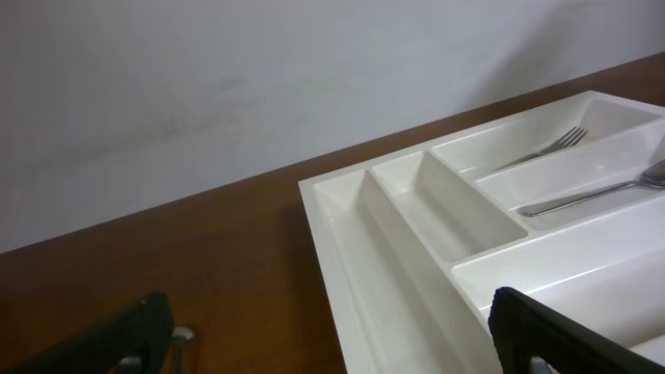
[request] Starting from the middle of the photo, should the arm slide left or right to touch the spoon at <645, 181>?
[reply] right
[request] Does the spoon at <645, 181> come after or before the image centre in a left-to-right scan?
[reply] after
